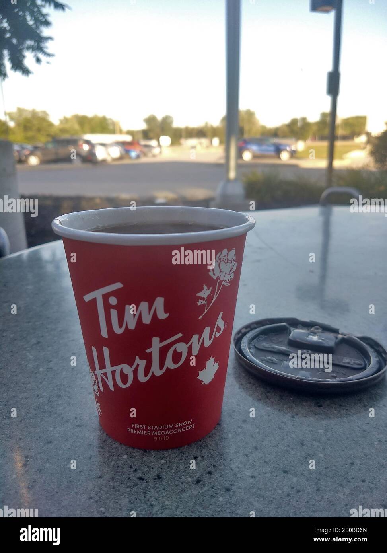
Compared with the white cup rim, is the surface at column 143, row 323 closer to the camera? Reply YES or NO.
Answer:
YES
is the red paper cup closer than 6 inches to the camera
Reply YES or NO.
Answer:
NO
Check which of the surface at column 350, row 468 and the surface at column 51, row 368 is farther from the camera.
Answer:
I think the surface at column 51, row 368.
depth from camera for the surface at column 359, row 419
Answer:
Maybe 11.2 inches.
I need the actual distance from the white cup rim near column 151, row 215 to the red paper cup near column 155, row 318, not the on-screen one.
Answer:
Roughly 2.6 inches.
